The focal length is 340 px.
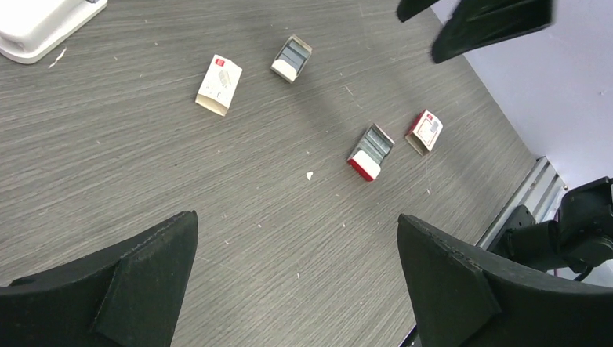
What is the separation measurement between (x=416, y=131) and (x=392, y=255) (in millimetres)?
181

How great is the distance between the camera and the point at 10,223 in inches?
8.36

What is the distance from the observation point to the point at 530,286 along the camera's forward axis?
0.220 feet

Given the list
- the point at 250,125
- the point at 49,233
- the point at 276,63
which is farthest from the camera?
the point at 276,63

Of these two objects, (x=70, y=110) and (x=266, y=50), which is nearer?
(x=70, y=110)

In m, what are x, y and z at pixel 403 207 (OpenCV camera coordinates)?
(0.117, 0.042, 0.411)

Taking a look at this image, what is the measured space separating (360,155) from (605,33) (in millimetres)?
509

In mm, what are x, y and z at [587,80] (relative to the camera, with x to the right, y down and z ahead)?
(494, -164, 598)

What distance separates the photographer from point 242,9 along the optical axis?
40.4 cm

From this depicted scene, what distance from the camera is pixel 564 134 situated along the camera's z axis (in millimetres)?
654

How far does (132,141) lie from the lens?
0.900 ft

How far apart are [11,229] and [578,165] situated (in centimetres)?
85.1

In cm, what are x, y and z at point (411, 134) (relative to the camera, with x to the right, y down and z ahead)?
(14.2, -5.3, 46.2)

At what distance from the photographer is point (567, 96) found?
625 mm

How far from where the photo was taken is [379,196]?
1.300ft

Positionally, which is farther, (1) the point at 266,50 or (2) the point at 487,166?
(2) the point at 487,166

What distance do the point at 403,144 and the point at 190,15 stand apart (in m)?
0.303

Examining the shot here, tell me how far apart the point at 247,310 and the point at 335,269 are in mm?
97

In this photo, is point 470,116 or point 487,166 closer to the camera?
point 487,166

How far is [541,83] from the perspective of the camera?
64.1 cm

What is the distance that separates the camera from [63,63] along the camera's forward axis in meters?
0.271

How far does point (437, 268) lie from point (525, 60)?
696 millimetres

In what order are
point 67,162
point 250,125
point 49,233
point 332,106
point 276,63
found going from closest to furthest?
point 49,233
point 67,162
point 250,125
point 276,63
point 332,106
